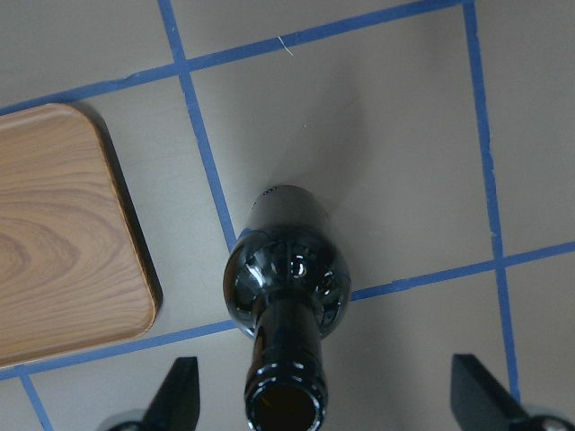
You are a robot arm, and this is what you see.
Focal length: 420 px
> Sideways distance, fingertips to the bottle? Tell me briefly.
Something like 1.4 cm left.
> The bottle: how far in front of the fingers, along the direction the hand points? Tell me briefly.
Still 4.7 cm.
